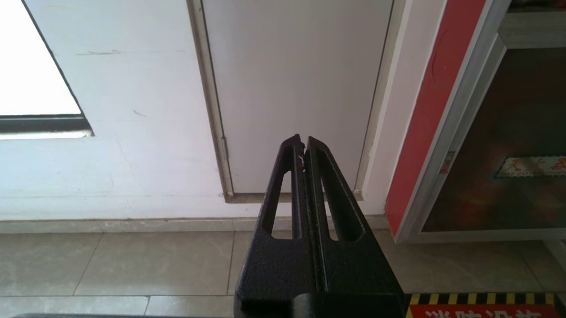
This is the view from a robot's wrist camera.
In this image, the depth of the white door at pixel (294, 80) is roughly 38.0 inches.
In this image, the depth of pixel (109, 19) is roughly 31.7 inches.
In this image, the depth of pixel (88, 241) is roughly 53.4 inches.
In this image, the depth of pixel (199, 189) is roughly 48.6 inches.
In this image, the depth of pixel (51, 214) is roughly 52.5 inches.
